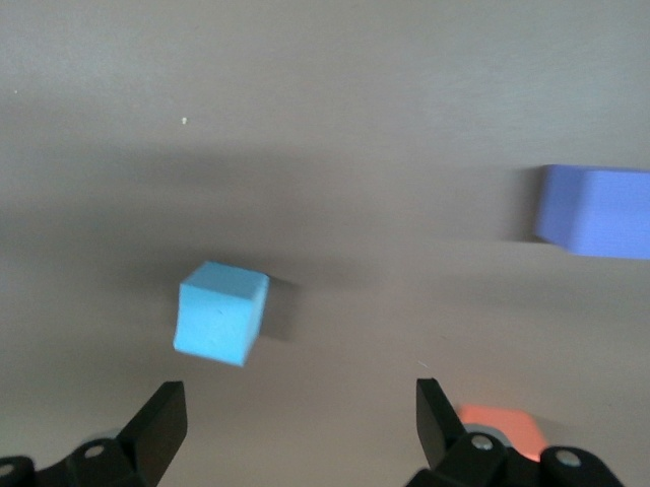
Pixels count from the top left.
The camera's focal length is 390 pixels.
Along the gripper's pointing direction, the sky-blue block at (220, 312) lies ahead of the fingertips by 13.9 centimetres.
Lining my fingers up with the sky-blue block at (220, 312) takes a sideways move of 7.0 centimetres left.
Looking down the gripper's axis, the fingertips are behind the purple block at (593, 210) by 10.6 centimetres.
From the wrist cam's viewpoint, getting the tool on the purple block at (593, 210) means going up.
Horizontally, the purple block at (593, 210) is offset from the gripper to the right.
